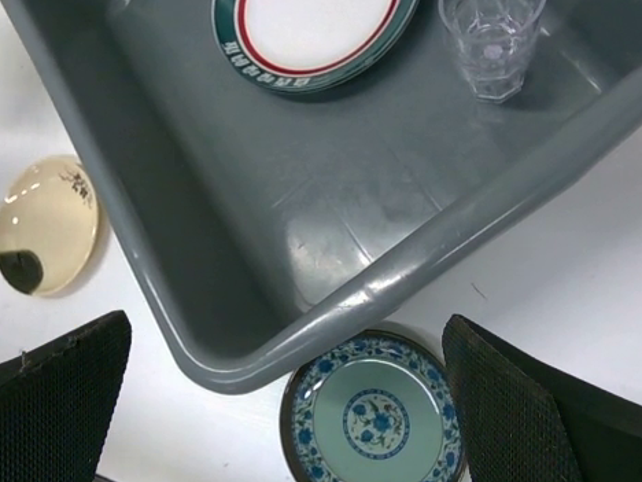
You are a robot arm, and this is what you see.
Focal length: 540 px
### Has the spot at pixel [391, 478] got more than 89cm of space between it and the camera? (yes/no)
no

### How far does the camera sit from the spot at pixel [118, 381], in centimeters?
14.0cm

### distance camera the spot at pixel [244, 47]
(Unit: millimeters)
500mm

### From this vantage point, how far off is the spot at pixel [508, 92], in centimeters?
41.7cm

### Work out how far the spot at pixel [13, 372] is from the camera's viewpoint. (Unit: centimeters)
9.5cm

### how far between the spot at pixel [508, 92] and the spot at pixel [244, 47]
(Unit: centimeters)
23.8cm

